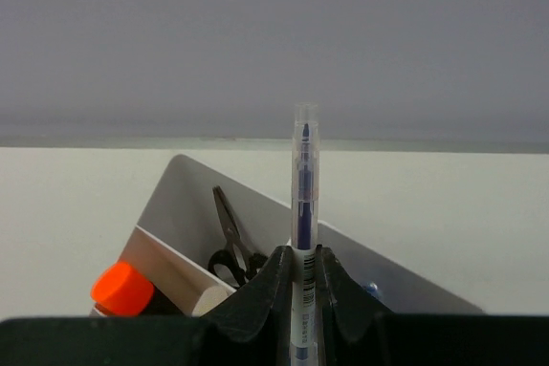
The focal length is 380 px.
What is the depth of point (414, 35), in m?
0.31
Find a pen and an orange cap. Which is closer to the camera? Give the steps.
Pen: at (304, 175), depth ~ 13.2 cm
Orange cap: at (121, 290), depth ~ 21.2 cm
Comparison: 13.2 < 21.2
Answer: pen
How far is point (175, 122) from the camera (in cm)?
43.2
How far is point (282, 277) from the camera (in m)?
0.11
